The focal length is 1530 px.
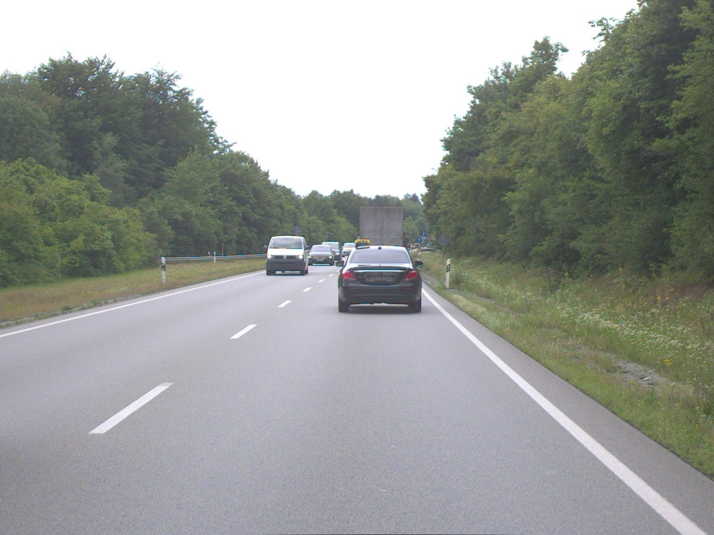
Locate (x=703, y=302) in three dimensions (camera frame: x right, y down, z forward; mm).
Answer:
(6570, 669, 28872)

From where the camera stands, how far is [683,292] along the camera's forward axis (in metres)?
32.7

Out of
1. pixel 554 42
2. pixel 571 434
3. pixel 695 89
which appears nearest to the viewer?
pixel 571 434

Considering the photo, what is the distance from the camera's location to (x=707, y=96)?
30218 millimetres

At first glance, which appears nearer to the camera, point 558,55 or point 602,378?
point 602,378

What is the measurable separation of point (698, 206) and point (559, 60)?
45503 millimetres

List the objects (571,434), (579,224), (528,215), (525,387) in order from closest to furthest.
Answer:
(571,434)
(525,387)
(579,224)
(528,215)

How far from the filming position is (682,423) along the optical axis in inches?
486

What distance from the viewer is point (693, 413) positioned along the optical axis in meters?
12.5

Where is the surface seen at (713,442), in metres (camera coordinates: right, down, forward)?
(2.61, 1.28, 11.17)

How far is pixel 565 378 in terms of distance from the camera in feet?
56.8

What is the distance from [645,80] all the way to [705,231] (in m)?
5.72

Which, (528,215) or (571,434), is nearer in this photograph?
(571,434)

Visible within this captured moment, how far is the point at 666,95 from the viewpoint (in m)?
35.6

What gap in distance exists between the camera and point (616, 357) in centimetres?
1980

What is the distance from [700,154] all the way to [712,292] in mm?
3127

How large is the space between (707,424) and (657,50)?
24.7m

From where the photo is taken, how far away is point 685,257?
36114mm

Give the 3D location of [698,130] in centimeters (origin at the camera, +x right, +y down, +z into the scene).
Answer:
(784, -313, 3499)

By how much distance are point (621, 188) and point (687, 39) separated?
7770 millimetres

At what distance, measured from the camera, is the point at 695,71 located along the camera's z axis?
3026cm

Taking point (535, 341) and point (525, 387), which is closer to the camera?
point (525, 387)

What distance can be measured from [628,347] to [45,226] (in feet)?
182
